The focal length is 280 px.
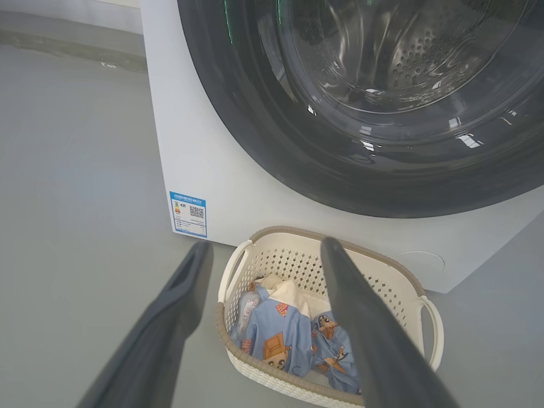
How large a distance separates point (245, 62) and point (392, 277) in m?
0.389

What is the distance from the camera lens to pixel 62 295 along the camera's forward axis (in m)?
0.462

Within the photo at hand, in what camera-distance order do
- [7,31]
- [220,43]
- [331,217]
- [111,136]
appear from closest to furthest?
1. [220,43]
2. [331,217]
3. [111,136]
4. [7,31]

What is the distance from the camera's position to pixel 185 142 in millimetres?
421

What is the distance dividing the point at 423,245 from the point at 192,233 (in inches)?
16.82

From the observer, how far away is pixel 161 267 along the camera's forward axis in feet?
1.738

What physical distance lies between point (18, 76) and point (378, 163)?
1258 millimetres

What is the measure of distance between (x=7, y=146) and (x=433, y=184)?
0.950 meters

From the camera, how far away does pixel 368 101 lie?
36.6cm

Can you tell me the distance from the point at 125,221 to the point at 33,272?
0.572ft

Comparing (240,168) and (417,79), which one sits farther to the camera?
(240,168)

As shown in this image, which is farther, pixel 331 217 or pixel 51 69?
pixel 51 69

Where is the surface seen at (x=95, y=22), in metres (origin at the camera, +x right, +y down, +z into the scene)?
(-0.731, -0.750, 1.122)

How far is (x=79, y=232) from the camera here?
0.555 metres

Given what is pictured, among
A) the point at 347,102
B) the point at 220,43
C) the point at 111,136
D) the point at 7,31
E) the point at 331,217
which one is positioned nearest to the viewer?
the point at 220,43

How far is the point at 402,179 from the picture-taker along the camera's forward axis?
0.357 metres

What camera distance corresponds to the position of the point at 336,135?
35.5cm

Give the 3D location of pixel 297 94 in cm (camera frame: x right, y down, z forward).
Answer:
(3.1, -13.4, 34.1)

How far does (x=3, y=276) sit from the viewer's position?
0.466 meters

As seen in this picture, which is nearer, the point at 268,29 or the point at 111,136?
the point at 268,29

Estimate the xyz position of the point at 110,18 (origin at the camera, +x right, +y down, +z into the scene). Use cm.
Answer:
(-65.8, -75.2, 110.3)

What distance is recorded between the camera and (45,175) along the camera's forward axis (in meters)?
0.649

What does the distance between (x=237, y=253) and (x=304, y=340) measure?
6.34 inches
